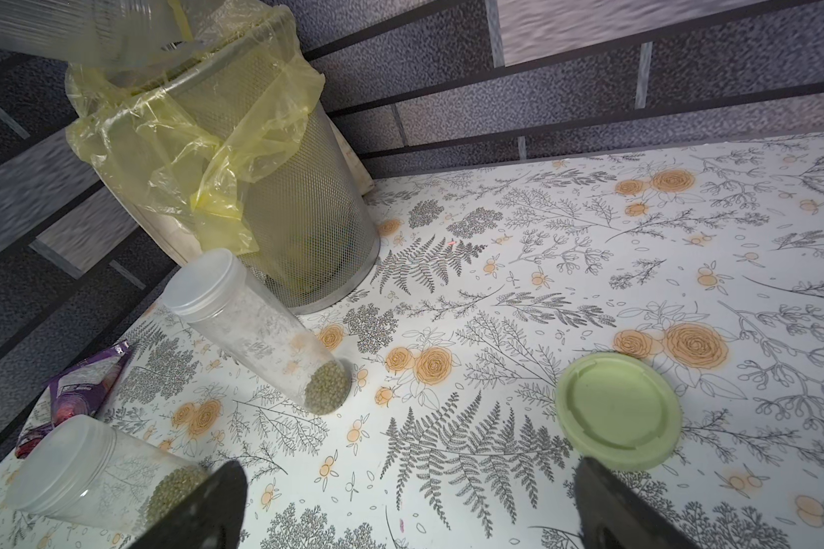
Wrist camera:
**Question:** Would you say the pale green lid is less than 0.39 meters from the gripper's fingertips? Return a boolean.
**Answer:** true

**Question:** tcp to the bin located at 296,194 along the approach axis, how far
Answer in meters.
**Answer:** 0.290 meters

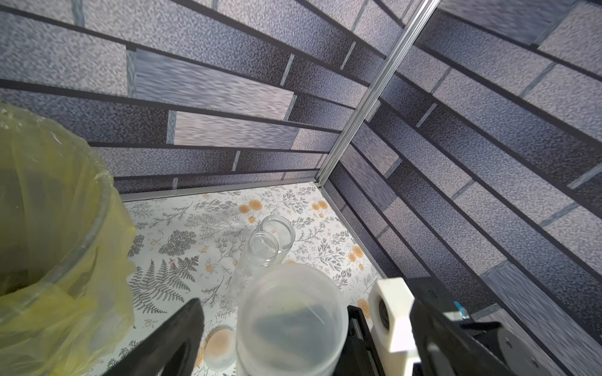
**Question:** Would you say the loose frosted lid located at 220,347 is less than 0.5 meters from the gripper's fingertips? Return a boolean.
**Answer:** true

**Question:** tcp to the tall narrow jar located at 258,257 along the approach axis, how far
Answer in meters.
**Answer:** 0.179 meters

